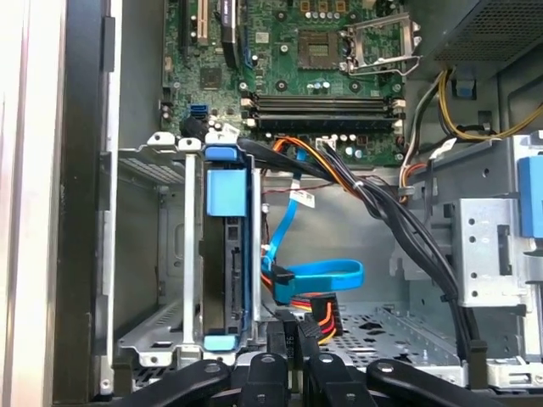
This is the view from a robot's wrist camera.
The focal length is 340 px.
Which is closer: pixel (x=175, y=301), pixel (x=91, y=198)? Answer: pixel (x=91, y=198)
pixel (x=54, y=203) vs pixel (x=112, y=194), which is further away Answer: pixel (x=54, y=203)
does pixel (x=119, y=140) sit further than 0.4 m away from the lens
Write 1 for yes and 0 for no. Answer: 0
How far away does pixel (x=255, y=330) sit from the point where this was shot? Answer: 0.202 m
